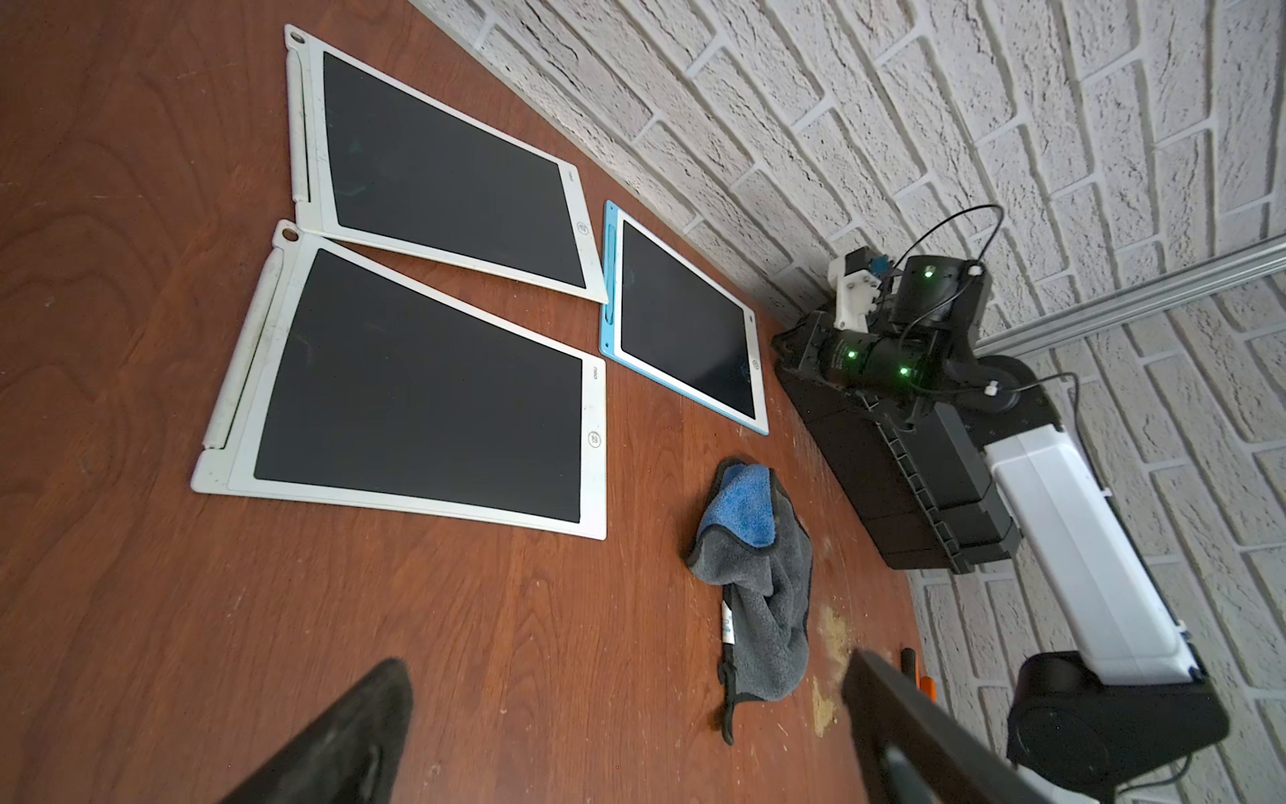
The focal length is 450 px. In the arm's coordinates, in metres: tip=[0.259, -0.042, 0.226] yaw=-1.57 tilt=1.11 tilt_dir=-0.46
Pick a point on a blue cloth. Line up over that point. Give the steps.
Blue cloth: pixel (739, 509)
Where the gripper would land: (362, 661)
Gap right in the picture ≈ 0.298 m
Gap up in the picture ≈ 0.122 m
Picture right, in the arm's axes = (cos(yaw), sin(yaw)) = (cos(-1.57), sin(-1.57)) = (0.001, -1.000)
Picture up, in the arm's axes = (-sin(yaw), cos(yaw)) = (1.000, 0.001)
Move = gap right × picture right + gap up × picture up = 0.298 × (0.001, -1.000) + 0.122 × (1.000, 0.001) = (0.122, -0.298) m
Target = tip + move = (0.259, -0.042) + (0.122, -0.298) = (0.381, -0.340) m
Distance to move = √(0.122² + (-0.298)²) = 0.322 m
Lined up before the move (within 0.02 m)? 0.322 ≥ 0.02, so no
